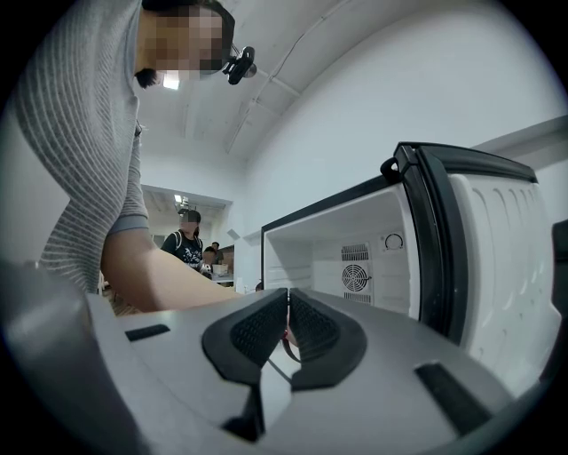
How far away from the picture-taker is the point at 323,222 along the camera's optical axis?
0.297m

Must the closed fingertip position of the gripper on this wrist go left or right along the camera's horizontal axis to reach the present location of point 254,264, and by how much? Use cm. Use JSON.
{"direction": "left", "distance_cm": 47.5}

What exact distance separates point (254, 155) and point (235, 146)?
1.228 feet

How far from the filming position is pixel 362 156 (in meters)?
0.707

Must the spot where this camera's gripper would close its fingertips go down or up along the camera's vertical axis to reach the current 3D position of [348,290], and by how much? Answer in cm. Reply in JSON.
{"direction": "down", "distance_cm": 15.7}

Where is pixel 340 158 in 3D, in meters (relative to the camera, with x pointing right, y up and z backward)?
(0.353, 0.434, -0.833)

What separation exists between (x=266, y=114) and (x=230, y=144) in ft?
2.891

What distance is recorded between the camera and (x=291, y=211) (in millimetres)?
1169

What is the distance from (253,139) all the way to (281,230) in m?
2.239

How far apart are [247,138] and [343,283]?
2413 millimetres

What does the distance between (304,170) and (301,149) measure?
251mm

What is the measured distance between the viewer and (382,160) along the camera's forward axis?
0.613 meters

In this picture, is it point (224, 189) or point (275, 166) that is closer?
point (275, 166)

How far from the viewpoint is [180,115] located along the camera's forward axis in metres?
1.432

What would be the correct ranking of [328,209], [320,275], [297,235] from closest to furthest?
[328,209], [297,235], [320,275]

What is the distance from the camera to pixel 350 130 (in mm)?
780

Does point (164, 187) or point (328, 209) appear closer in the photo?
point (328, 209)

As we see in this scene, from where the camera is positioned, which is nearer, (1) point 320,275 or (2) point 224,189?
(1) point 320,275

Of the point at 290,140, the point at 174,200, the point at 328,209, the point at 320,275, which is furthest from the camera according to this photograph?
the point at 174,200

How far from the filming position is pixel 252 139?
6.598 ft

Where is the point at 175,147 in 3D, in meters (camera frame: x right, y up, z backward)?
(-1.833, 1.224, -1.634)

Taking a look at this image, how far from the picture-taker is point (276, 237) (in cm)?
43.0

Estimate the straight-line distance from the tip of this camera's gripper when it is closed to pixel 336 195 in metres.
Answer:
0.186

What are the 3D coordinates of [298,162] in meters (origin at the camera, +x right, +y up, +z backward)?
(0.096, 0.561, -1.190)

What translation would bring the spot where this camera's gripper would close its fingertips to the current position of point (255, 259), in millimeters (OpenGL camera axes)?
(-459, -461, -1725)

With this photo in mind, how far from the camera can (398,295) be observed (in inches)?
10.15

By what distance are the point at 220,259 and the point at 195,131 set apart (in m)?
2.721
